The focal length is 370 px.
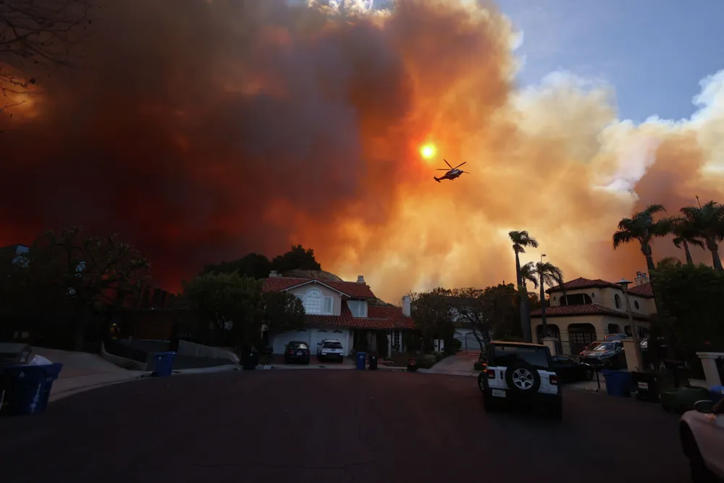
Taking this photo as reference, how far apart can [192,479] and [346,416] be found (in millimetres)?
4943

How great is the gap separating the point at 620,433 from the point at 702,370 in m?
11.1

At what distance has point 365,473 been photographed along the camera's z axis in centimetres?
508

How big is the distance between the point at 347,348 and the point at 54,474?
3185 centimetres

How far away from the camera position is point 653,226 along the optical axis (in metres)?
27.6

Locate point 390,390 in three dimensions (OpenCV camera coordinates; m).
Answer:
(1.11, 5.76, 14.43)

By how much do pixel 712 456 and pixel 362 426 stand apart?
569 centimetres

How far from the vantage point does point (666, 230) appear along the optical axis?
1104 inches

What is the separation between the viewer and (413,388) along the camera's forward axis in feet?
51.0

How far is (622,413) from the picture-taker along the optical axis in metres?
11.1

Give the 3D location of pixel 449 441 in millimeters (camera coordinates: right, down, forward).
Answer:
(1629, 3732, 6973)

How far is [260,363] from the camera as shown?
2623cm

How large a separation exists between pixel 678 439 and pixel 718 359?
8.16 metres

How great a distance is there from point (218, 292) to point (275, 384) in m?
14.2

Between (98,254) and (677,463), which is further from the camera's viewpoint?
(98,254)

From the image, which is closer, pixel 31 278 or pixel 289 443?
pixel 289 443

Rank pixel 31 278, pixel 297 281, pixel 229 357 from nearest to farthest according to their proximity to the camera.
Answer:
1. pixel 31 278
2. pixel 229 357
3. pixel 297 281

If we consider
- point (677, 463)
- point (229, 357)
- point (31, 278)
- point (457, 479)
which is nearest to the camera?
point (457, 479)

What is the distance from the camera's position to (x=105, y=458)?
5441 millimetres

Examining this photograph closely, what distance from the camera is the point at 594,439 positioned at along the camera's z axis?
7637 mm

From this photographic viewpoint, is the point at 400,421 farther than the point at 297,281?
No

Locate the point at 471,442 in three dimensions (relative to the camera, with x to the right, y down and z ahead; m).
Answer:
(2.04, 3.74, 6.96)

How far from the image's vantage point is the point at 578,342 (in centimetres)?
3822
